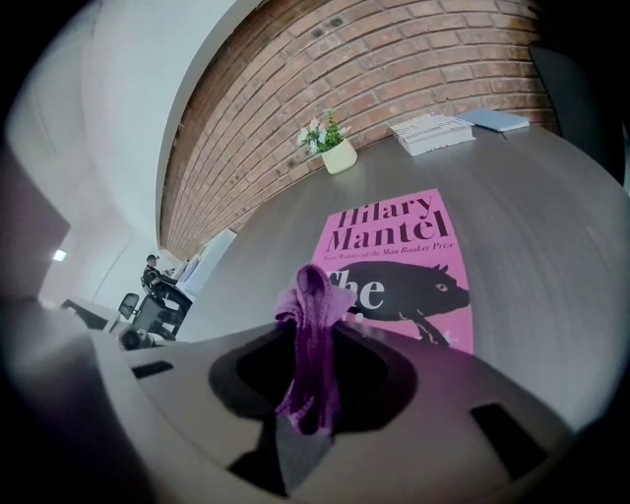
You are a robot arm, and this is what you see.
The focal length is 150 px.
Q: At what distance from the camera does the black pig at x=414, y=290 appear?
A: 10.0 centimetres
Q: Along the viewing direction, how far away is the purple cloth at x=313, y=316?
A: 9.4 centimetres
Q: Say the depth of pixel x=339, y=259.
A: 16.9 centimetres
Q: What distance separates pixel x=433, y=145 from the purple cloth at x=313, y=316?
A: 40.9 centimetres
